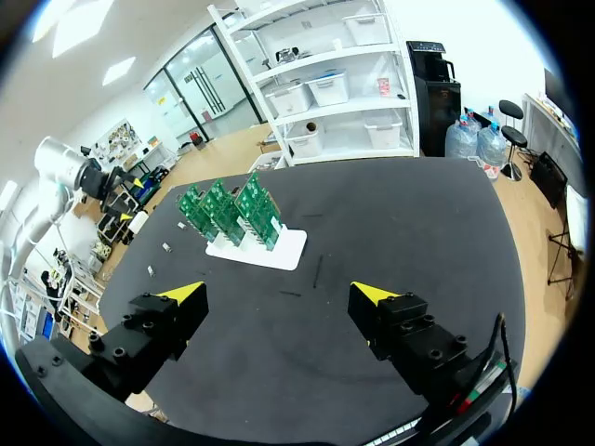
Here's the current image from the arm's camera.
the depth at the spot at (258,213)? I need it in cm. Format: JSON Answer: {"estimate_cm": 28.9}
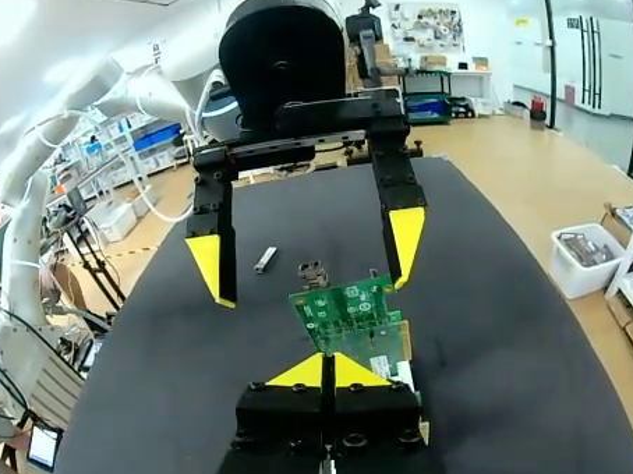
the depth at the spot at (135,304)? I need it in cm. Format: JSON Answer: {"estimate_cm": 45.4}
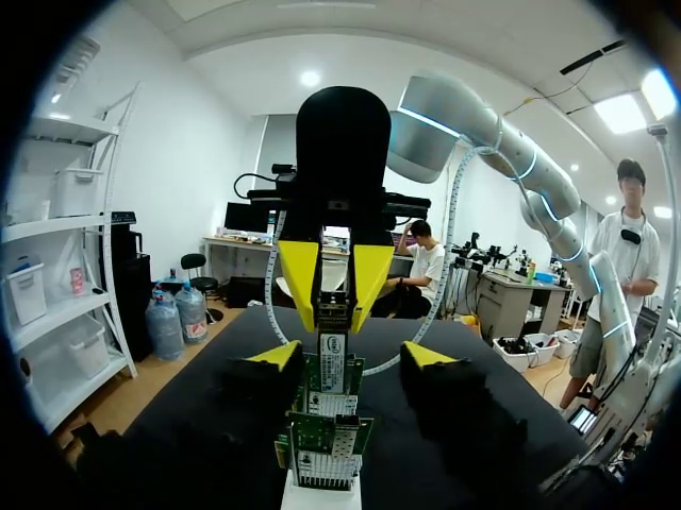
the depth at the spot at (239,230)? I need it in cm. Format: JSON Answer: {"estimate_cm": 256.9}
